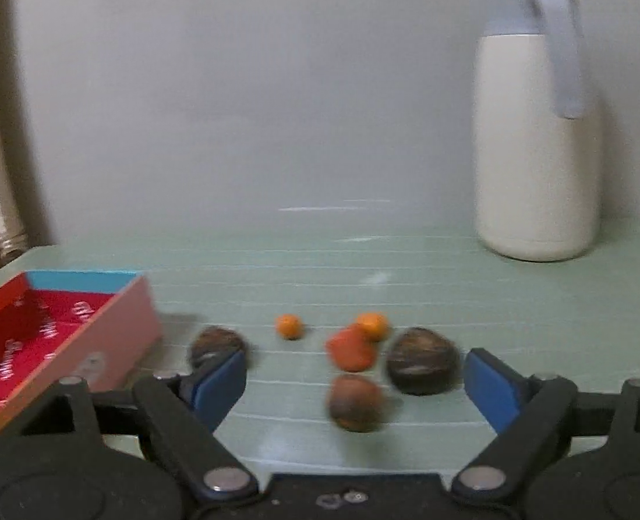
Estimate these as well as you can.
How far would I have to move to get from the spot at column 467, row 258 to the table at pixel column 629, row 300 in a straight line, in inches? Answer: 6.4
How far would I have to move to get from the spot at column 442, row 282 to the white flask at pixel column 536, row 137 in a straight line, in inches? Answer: 5.9
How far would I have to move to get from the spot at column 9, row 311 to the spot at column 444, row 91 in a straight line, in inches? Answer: 20.2
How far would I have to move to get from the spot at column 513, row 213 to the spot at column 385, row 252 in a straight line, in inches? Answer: 5.3
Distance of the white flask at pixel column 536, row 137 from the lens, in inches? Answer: 12.6
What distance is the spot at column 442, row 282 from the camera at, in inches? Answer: 14.3
